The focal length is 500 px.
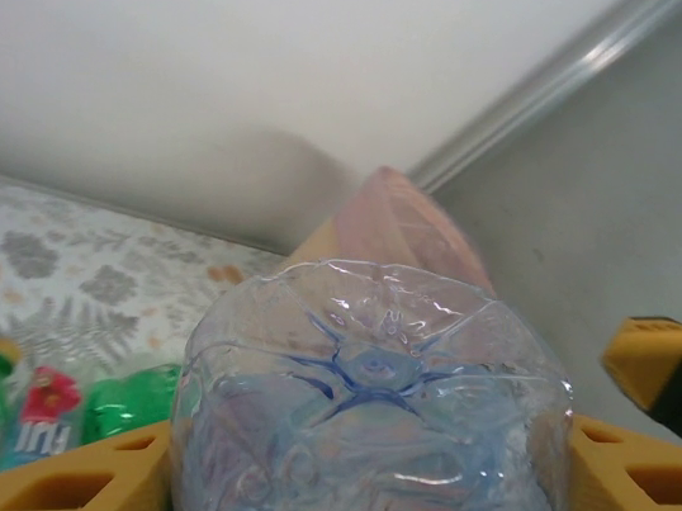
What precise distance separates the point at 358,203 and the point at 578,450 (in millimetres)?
569

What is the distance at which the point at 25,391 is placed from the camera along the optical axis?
0.407m

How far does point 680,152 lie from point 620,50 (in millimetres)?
211

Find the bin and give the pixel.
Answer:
(392,209)

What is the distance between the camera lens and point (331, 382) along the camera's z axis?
0.071 m

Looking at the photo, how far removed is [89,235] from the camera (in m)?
0.623

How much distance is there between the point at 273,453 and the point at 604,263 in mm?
887

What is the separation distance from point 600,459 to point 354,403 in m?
0.037

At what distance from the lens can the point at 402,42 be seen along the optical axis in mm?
713

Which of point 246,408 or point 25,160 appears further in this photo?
point 25,160

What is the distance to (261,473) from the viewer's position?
0.063 meters

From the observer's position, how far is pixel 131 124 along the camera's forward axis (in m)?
0.642

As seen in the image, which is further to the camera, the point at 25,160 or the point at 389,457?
the point at 25,160

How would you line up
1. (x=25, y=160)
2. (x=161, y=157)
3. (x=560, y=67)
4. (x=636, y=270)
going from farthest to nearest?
(x=560, y=67), (x=636, y=270), (x=161, y=157), (x=25, y=160)

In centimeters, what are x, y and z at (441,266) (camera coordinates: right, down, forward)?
(15.8, 1.8, 77.8)

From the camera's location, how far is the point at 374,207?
59.9 cm

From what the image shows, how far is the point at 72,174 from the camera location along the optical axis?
2.193 feet

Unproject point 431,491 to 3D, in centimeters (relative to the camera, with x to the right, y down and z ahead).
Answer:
(1.1, 2.9, 6.2)
